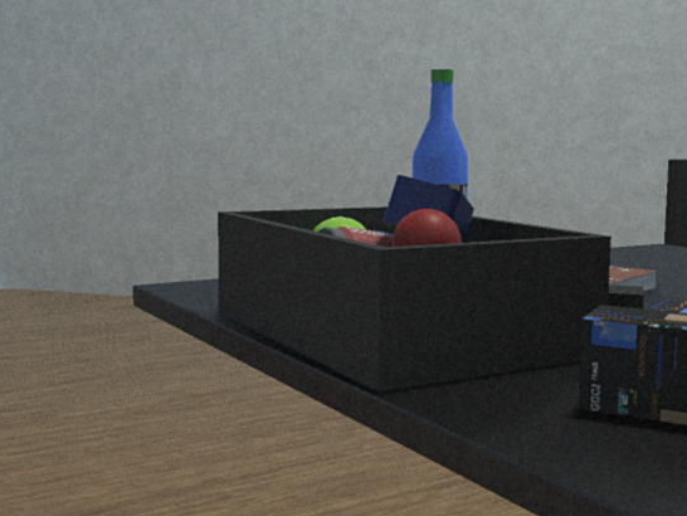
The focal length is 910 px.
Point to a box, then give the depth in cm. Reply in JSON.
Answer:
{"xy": [663, 366], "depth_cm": 68.0}

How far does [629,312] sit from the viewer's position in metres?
0.728

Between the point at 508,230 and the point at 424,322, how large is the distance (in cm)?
25.4

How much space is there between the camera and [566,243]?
844mm

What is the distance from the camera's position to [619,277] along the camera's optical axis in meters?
1.227

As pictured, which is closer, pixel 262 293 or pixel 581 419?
pixel 581 419

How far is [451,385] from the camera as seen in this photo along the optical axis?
784 millimetres

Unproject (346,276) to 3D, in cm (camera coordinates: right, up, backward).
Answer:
(0.3, -1.6, -80.3)

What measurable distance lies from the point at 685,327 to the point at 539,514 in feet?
0.633

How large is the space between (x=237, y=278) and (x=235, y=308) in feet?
0.117

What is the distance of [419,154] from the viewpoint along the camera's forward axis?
1201 millimetres

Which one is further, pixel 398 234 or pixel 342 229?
pixel 342 229

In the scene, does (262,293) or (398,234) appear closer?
(398,234)

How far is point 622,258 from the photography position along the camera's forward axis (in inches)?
63.03

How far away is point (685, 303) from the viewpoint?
111.5 centimetres

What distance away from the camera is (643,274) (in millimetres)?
1253

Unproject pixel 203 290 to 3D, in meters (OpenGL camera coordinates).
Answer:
(-0.190, -0.043, -1.246)

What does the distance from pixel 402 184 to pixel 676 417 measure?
1.229ft
